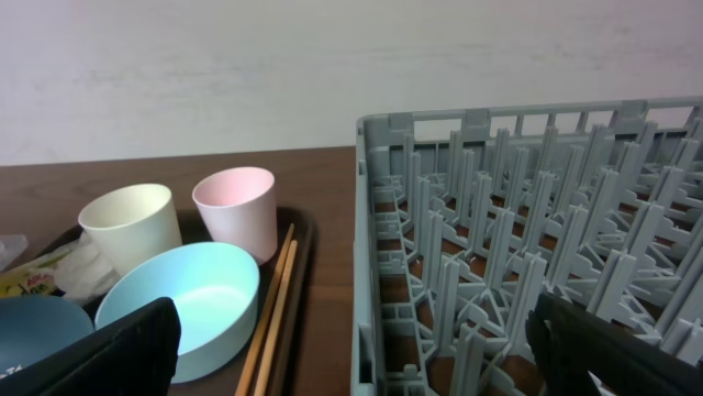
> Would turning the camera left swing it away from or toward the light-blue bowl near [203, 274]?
toward
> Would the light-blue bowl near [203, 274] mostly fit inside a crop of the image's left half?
yes
